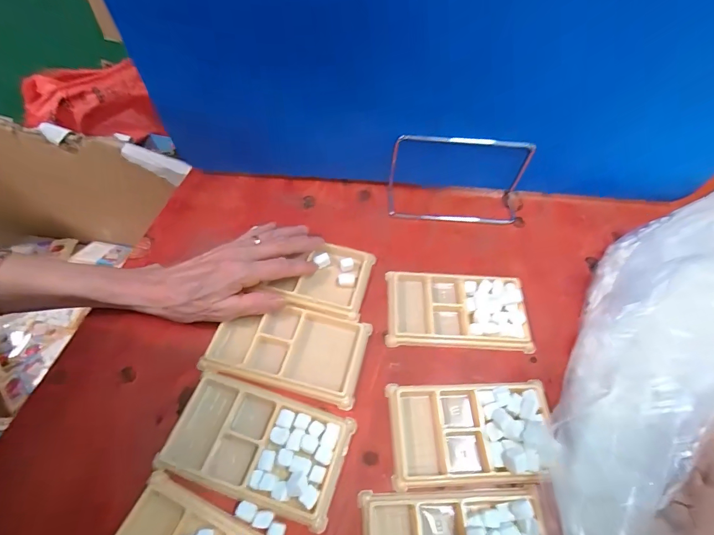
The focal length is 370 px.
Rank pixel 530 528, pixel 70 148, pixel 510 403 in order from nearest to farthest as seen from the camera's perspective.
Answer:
pixel 530 528, pixel 510 403, pixel 70 148

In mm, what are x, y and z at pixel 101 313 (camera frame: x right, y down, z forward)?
(-237, 43, 346)

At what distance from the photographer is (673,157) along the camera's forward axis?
423 millimetres

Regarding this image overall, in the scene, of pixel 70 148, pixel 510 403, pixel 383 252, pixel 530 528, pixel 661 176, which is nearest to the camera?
pixel 530 528

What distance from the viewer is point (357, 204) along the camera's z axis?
433 mm

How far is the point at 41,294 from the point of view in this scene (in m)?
0.31

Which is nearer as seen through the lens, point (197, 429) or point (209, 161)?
point (197, 429)

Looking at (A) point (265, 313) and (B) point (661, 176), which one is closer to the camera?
(A) point (265, 313)

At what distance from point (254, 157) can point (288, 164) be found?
0.127ft

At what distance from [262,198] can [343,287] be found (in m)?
0.15

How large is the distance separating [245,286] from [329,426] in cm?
14.1

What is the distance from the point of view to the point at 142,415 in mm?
307

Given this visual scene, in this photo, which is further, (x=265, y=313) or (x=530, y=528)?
(x=265, y=313)

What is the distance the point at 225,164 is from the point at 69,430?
0.968 ft

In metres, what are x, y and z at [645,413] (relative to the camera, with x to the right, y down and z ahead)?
(0.217, 0.110, 0.272)

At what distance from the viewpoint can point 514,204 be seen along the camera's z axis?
1.473 ft

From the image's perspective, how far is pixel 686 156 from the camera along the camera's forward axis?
1.364 feet

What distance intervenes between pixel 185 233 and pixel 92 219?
1.699 ft

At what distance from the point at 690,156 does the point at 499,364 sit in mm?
335

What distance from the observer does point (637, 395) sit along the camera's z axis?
28.0 cm

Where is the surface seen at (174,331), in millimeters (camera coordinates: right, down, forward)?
(-168, 59, 341)

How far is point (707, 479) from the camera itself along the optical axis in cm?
24.7

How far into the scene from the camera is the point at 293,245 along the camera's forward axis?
1.188 ft
